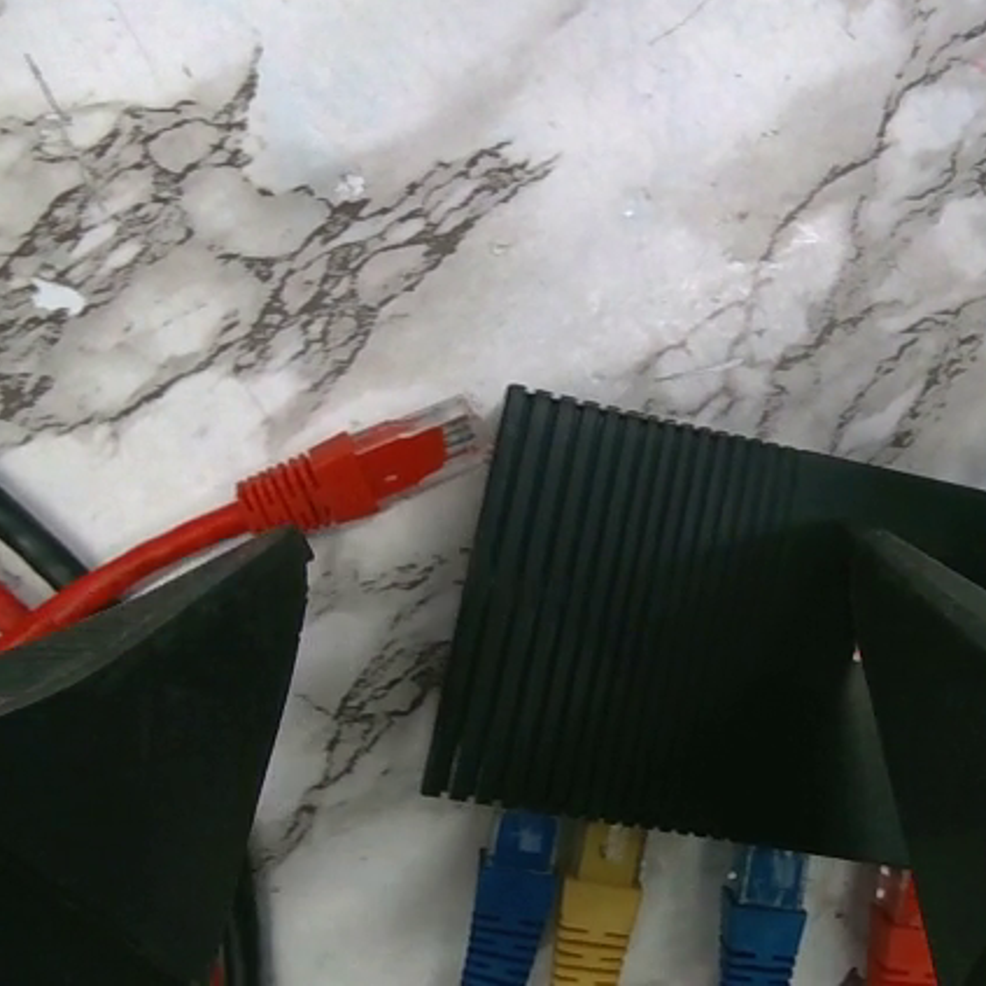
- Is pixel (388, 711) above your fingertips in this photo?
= No.
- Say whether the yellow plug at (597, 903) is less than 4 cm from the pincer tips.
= No.
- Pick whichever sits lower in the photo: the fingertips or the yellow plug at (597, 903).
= The yellow plug at (597, 903).
